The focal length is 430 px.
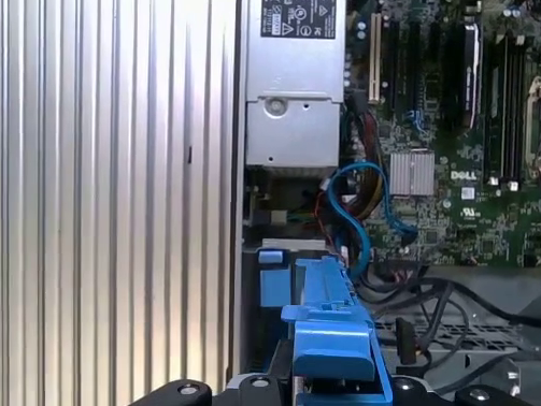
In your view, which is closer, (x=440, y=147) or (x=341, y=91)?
(x=341, y=91)

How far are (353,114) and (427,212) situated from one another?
132 millimetres

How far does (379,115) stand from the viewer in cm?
42.7

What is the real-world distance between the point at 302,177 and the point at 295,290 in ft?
0.36

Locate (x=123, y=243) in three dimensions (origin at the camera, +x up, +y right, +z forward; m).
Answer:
(-0.044, -0.159, 0.465)

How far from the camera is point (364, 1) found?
422 mm

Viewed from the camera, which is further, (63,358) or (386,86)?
(63,358)

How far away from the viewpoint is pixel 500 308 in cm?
42.8

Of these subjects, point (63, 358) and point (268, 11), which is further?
point (63, 358)

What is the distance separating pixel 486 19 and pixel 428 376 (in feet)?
1.13

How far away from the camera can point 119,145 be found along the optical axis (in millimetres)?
465

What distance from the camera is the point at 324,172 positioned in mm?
327

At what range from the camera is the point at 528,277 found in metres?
0.43

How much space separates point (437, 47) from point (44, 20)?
415mm

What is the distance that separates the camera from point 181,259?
0.46m

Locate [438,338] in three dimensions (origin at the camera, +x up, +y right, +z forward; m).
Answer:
(-0.125, 0.154, 0.376)

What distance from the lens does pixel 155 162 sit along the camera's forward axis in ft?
1.52
